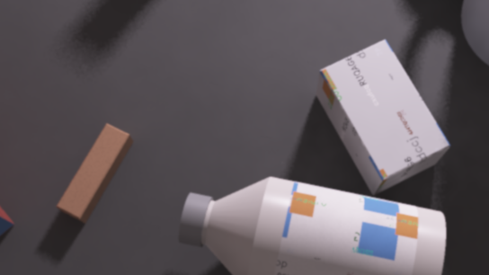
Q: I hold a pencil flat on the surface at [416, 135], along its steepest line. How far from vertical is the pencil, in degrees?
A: 90°
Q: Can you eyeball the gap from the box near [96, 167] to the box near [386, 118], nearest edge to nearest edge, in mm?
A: 125 mm
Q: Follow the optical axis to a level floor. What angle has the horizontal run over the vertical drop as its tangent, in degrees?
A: 18°
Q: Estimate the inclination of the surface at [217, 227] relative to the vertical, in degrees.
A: 51°
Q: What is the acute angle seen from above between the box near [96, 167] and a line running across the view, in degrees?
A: 63°
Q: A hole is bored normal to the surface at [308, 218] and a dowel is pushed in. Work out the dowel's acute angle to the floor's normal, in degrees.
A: 13°
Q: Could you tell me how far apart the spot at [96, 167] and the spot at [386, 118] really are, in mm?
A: 182 mm
